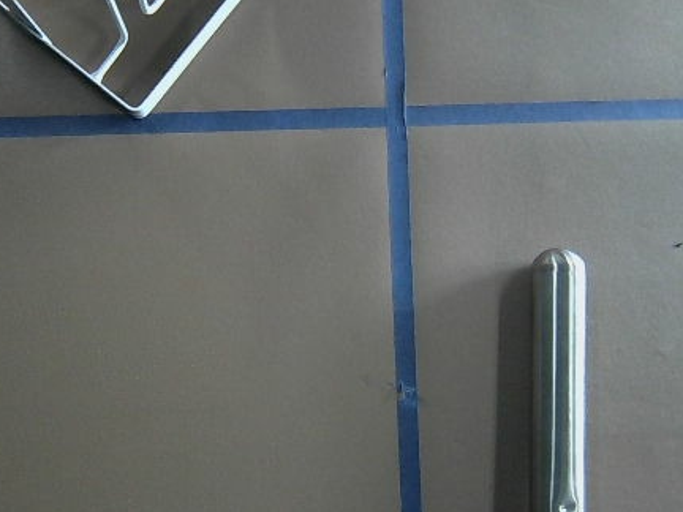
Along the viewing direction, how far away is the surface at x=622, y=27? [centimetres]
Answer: About 38 centimetres.
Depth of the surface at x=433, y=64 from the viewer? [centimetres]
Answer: About 36 centimetres.
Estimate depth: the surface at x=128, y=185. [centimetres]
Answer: About 34 centimetres.
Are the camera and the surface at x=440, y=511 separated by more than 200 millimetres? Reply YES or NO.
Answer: YES.
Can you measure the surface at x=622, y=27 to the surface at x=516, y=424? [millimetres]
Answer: About 200 millimetres.
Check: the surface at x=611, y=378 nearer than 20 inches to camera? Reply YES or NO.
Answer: YES.
